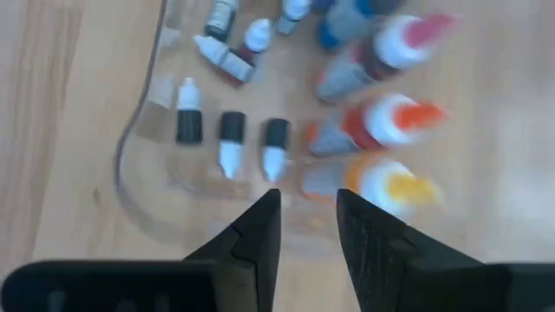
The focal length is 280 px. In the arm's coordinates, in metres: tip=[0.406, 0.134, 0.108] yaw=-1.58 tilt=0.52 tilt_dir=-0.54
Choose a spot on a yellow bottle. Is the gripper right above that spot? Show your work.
Yellow bottle: at (381, 187)
Going straight down, the gripper lands at: (250, 191)
Offset right in the image ≈ 0.053 m
Offset up in the image ≈ 0.004 m
Image right, in the arm's axes = (cos(yaw), sin(yaw)) = (cos(-1.58), sin(-1.58)) = (-0.009, -1.000)
Image up, in the arm's axes = (-sin(yaw), cos(yaw)) = (1.000, -0.009)
Move = offset right × image right + offset up × image up = 0.053 × (-0.009, -1.000) + 0.004 × (1.000, -0.009) = (0.004, -0.053) m
Goal = tip + move = (0.406, 0.134) + (0.004, -0.053) = (0.410, 0.081) m
Distance to move = √(0.004² + (-0.053)²) = 0.053 m
Lined up (within 0.02 m)? 0.053 ≥ 0.02, so no
